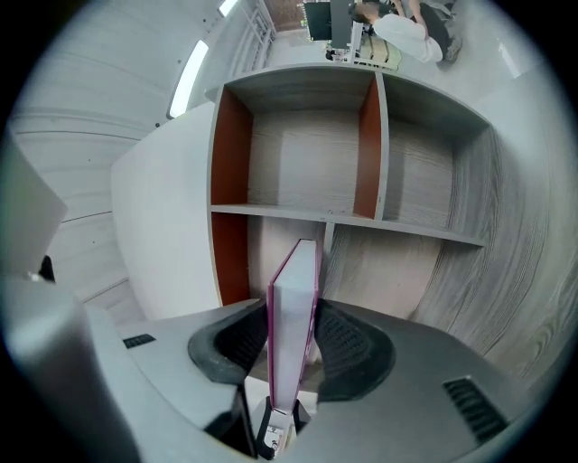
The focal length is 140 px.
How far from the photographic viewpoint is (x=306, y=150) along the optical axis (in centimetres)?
27.3

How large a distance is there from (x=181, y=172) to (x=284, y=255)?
0.453 meters

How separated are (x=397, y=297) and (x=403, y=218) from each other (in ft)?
0.734

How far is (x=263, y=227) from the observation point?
0.342 m

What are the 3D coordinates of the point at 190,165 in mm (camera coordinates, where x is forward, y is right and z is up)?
(365, -335, 226)

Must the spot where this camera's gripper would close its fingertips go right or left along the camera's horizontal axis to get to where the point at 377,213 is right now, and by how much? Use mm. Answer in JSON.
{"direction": "right", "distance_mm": 122}

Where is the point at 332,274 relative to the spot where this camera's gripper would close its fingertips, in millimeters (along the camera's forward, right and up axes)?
(221, 111, -50)

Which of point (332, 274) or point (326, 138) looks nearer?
point (326, 138)

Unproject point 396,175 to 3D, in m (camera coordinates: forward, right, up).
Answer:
(0.248, 0.235, 0.128)

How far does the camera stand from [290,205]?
30.9cm

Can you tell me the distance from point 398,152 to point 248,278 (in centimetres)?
51.3

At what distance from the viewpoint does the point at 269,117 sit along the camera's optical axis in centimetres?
27.0

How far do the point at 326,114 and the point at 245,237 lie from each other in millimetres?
356

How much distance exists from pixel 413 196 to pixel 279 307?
0.357 metres

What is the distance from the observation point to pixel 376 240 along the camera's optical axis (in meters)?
0.292

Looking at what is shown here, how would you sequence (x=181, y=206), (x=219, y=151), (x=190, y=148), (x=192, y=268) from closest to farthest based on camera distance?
1. (x=219, y=151)
2. (x=190, y=148)
3. (x=181, y=206)
4. (x=192, y=268)

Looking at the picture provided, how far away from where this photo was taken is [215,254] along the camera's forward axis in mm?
252

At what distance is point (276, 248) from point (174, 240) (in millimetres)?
452

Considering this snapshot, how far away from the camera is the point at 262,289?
0.390 metres

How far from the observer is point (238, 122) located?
0.240 metres

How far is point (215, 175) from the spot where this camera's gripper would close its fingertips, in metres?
0.234

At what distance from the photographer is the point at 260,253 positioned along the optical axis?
0.361 meters

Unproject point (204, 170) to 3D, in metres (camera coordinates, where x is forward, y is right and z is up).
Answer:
(0.355, -0.264, 0.191)

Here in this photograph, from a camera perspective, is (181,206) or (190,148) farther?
(181,206)

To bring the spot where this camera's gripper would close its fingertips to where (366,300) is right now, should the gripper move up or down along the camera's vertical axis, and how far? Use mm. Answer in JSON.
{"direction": "down", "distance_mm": 133}

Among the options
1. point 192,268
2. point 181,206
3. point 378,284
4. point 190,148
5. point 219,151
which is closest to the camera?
point 219,151

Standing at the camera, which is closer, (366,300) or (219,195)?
(219,195)
